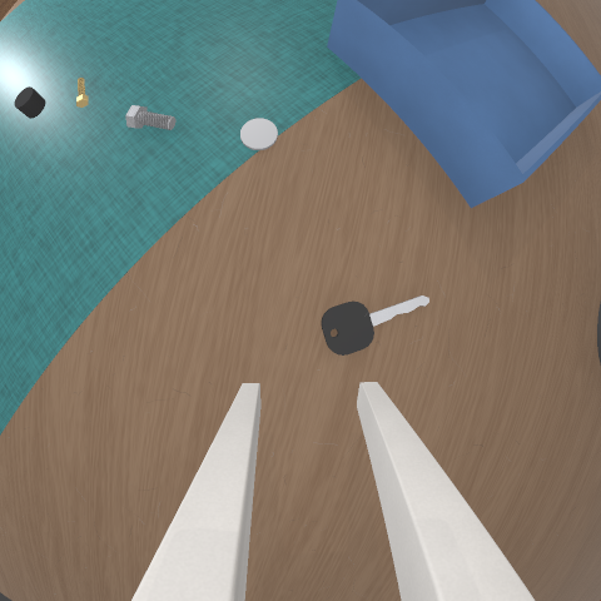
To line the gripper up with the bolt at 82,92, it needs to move 0.136 m to the left.
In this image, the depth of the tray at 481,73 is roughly 0.155 m.
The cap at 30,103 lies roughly 0.239 m from the fingertips.
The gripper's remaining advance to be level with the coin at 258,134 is 0.073 m.
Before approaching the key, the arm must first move 0.026 m to the right and 0.012 m up.
